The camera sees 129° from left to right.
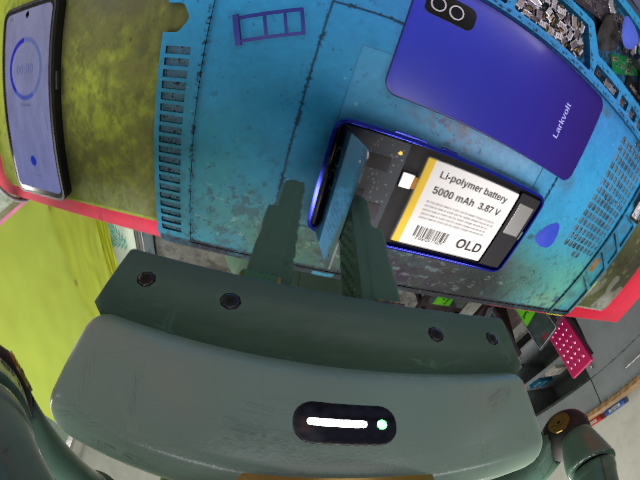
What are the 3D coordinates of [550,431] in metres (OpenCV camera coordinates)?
(0.357, 0.297, 0.264)

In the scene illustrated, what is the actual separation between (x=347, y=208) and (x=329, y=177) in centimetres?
3.6

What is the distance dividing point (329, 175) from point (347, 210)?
38mm

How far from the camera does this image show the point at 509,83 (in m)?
0.124

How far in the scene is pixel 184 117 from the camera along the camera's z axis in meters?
0.143

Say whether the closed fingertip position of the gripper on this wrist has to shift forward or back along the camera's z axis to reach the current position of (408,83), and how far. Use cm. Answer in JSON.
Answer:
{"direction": "back", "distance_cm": 2.0}

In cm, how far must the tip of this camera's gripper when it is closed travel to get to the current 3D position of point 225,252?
9.3

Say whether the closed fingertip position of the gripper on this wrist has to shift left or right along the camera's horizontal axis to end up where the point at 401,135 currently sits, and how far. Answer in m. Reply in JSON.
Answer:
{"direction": "right", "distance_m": 0.043}

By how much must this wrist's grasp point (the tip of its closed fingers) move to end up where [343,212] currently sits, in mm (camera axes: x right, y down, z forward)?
(10, 7, -17)

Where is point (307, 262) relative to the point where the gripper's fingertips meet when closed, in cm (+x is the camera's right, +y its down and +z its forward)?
(-1.0, 3.6, 5.7)

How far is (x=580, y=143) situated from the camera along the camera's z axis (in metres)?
0.137

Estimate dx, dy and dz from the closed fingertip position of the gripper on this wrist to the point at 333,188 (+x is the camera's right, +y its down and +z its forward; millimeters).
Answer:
(6, -8, -1)

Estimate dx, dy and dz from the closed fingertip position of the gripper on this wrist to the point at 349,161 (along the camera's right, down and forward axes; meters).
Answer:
(0.013, -0.018, -0.021)

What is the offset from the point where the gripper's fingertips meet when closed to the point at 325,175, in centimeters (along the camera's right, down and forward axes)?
(0.2, -1.8, 1.3)

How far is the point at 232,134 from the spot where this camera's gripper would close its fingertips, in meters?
0.067

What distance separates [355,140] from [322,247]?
2.52 inches

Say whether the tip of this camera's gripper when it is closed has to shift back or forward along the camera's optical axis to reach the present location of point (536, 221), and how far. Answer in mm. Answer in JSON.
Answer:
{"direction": "forward", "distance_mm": 29}

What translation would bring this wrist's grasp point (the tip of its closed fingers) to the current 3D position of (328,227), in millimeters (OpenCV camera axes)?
(3, 13, 3)

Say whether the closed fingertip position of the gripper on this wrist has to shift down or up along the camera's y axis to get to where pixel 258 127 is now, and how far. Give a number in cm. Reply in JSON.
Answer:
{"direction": "up", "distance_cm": 4.4}

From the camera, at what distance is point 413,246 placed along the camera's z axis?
0.195 m
